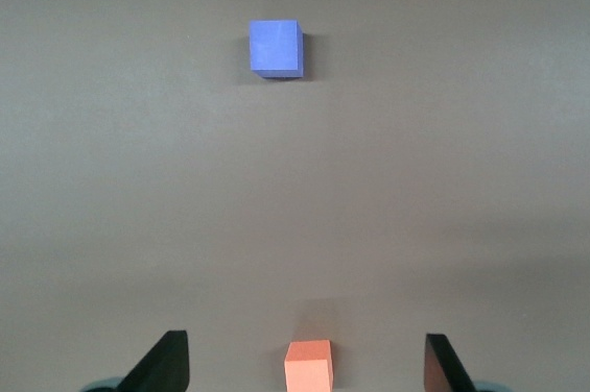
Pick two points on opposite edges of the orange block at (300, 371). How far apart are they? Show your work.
Real span ≈ 6.7 cm
Edges: (284, 372), (332, 370)
Span in the image = √((332 − 284)² + (372 − 370)²) = 48 px
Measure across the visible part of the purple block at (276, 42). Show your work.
Real span ≈ 7.2 cm
Edges: (276, 20), (276, 78)
Span in the image = 78 − 20 = 58 px
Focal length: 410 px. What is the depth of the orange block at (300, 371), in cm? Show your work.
Depth = focal length × real span / span in the image = 410 × 6.7 / 48 = 57.2 cm
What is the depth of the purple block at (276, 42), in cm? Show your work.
Depth = focal length × real span / span in the image = 410 × 7.2 / 58 = 50.9 cm
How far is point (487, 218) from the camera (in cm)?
58.3
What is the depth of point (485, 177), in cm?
57.6
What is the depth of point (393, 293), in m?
0.602
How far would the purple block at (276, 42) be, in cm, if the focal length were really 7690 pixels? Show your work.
Depth = focal length × real span / span in the image = 7690 × 7.2 / 58 = 954.6 cm
